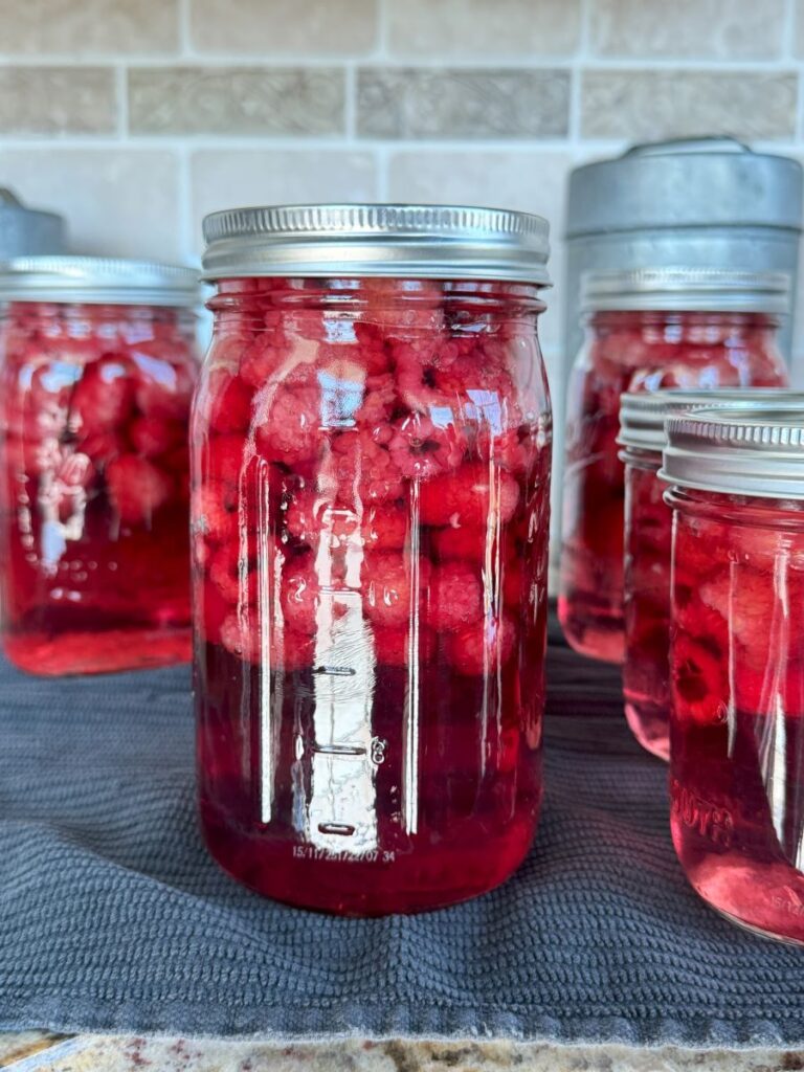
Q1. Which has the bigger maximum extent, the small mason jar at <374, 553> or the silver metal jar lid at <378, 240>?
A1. the small mason jar

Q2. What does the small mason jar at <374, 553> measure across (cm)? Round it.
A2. ~9 cm

